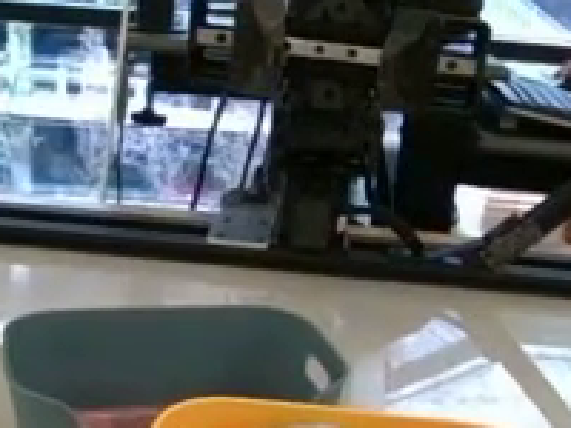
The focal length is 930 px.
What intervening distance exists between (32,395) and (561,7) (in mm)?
3165

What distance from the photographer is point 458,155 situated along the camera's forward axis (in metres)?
1.110

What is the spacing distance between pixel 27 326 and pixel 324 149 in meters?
0.326

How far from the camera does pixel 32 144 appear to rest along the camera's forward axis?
131.85 inches

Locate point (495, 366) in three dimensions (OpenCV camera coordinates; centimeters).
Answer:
(13.7, 10.1, 60.4)

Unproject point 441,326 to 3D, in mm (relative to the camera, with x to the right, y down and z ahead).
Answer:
(112, 83, 668)

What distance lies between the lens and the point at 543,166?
111.5 centimetres

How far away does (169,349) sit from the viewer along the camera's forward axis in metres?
0.480

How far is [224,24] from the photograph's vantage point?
58.9cm

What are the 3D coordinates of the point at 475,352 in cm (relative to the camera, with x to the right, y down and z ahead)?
(12.8, 9.5, 62.4)

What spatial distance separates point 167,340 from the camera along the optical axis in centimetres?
48.0

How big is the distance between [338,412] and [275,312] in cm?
11.6

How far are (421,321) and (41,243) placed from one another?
322mm

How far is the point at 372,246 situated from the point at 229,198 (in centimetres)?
14.3

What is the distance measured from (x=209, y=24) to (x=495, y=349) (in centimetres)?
28.7

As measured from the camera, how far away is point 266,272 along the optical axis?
2.456 feet

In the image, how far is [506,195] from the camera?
3.702ft

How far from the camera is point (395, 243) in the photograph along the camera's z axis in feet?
2.682
